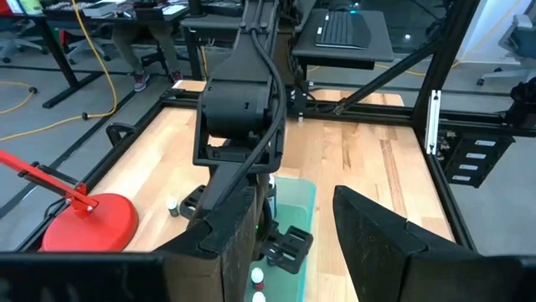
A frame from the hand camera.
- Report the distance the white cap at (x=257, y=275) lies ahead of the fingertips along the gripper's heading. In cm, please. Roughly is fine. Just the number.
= 21
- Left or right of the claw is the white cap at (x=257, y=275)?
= left
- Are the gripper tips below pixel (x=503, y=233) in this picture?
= no
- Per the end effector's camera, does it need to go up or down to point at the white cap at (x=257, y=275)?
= down
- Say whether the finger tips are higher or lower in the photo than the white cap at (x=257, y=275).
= higher
